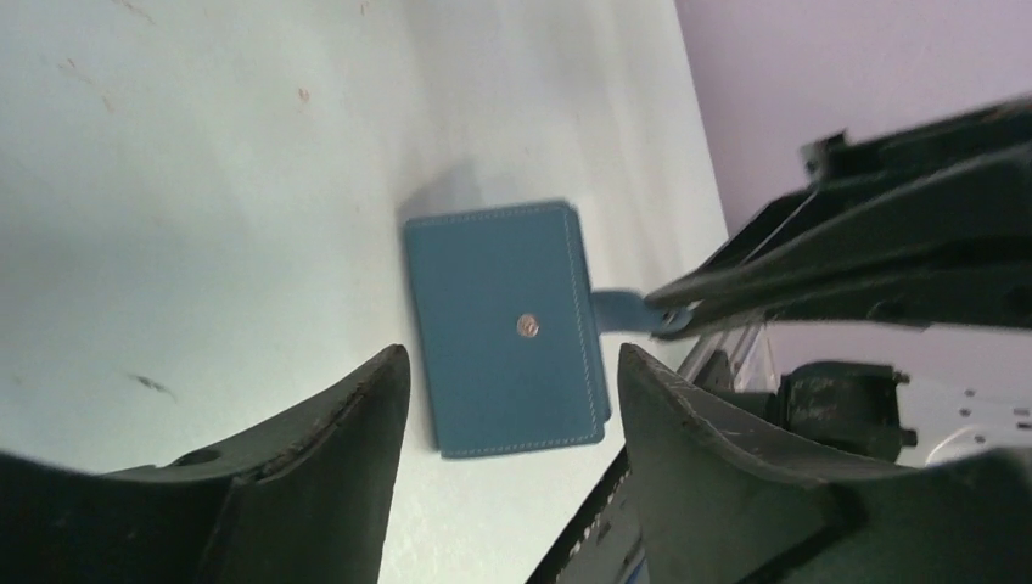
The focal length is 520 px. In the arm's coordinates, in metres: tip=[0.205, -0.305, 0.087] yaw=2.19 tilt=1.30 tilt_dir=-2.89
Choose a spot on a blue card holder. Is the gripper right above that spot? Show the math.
Blue card holder: pixel (514, 316)
Spot straight below the gripper: (342, 372)
Gap right in the picture: about 0.052 m
Gap up in the picture: about 0.025 m
Picture right, in the arm's axes = (cos(yaw), sin(yaw)) = (cos(2.19), sin(2.19)) = (-0.580, 0.814)
Picture up, in the arm's axes = (-sin(yaw), cos(yaw)) = (-0.814, -0.580)
Move = gap right * picture right + gap up * picture up = 0.052 * (-0.580, 0.814) + 0.025 * (-0.814, -0.580) = (-0.051, 0.028) m
Target = tip + move = (0.205, -0.305) + (-0.051, 0.028) = (0.154, -0.277) m
Length of the move = sqrt((-0.051)^2 + 0.028^2) = 0.058 m
Lined up (within 0.02 m)? 0.058 >= 0.02, so no
